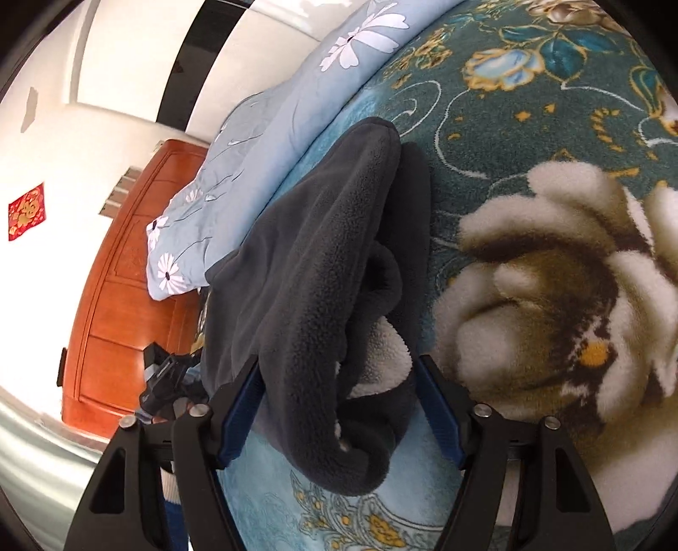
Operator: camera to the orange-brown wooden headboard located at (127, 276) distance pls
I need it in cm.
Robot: 90.5
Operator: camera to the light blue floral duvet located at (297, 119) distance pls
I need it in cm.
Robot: 36.7
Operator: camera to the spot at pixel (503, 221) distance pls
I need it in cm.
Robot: 10.6
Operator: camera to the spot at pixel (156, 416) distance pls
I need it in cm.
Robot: 31.8
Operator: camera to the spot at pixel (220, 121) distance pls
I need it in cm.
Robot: 145.4
